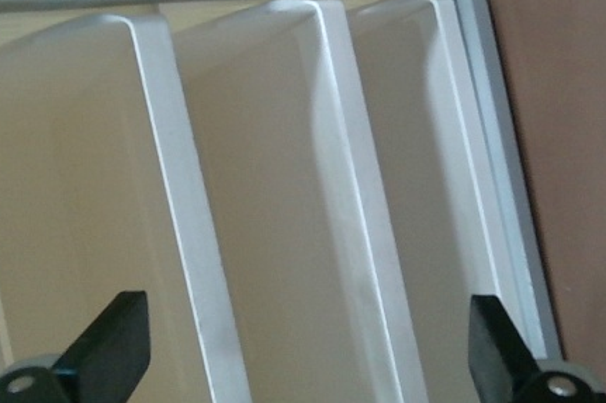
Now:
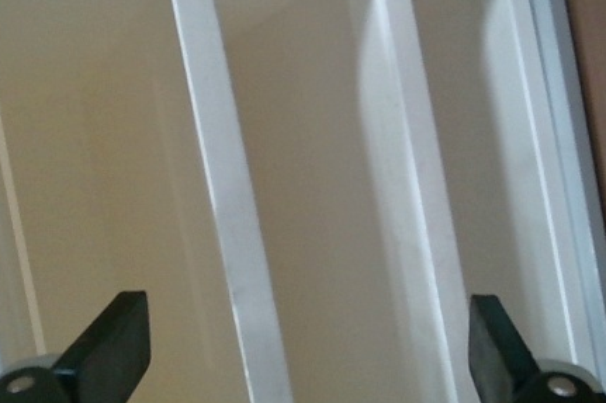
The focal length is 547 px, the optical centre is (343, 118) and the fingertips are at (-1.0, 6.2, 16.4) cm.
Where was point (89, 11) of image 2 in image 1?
[61, 65]
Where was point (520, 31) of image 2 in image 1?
[456, 70]
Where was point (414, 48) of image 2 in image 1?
[357, 96]
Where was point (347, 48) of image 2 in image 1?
[300, 91]
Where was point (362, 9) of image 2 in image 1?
[311, 56]
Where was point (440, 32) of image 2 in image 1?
[388, 70]
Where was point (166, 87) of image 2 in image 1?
[134, 136]
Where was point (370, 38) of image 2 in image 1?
[319, 83]
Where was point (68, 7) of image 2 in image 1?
[42, 64]
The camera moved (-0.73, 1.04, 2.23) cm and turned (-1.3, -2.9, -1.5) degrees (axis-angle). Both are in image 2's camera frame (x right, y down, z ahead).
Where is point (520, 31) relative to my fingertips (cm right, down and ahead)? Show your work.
Same point in image 1: (456, 70)
Lens distortion: small
Corrected for the turn = (456, 70) rotated by (1.3, 2.9, 1.5) degrees = (487, 60)
Shift in x = 487 − 520 = -33 px
Pixels from centre = 487 − 343 = 144 px
Depth = (focal length × move right − pixels from centre × move ahead) ÷ shift = (547 × (-0.73) − 144 × 2.23) ÷ (-33) = (-399.31 − 321.12) ÷ (-33) = -720.43 ÷ (-33) = 21.8 cm
Right of the camera = (x − centre x) × depth ÷ focal length = (520 − 343) × 21.8 ÷ 547 = 7.1 cm
Down from the camera = (y − centre y) × depth ÷ focal length = (31 − 118) × 21.8 ÷ 547 = -3.5 cm
Offset = (right, down, depth) − fingertips = (7.1, -3.5, 21.8) − (-1.0, 6.2, 16.4) = (8.1, -9.7, 5.4) cm
Between the fingers? no
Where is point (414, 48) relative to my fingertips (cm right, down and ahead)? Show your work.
Same point in image 1: (357, 96)
Lens distortion: small
Corrected for the turn = (357, 96) rotated by (1.3, 2.9, 1.5) degrees = (386, 84)
Shift in y = 84 − 48 = 36 px
Pixels from centre = 84 − 118 = -34 px
Depth = (focal length × move down − pixels from centre × move ahead) ÷ shift = (547 × 1.04 − (-34) × 2.23) ÷ 36 = (568.88 − (-75.82)) ÷ 36 = 644.7 ÷ 36 = 17.9 cm
Right of the camera = (x − centre x) × depth ÷ focal length = (414 − 343) × 17.9 ÷ 547 = 2.3 cm
Down from the camera = (y − centre y) × depth ÷ focal length = (48 − 118) × 17.9 ÷ 547 = -2.3 cm
Offset = (right, down, depth) − fingertips = (2.3, -2.3, 17.9) − (-1.0, 6.2, 16.4) = (3.3, -8.5, 1.5) cm
Between the fingers? no
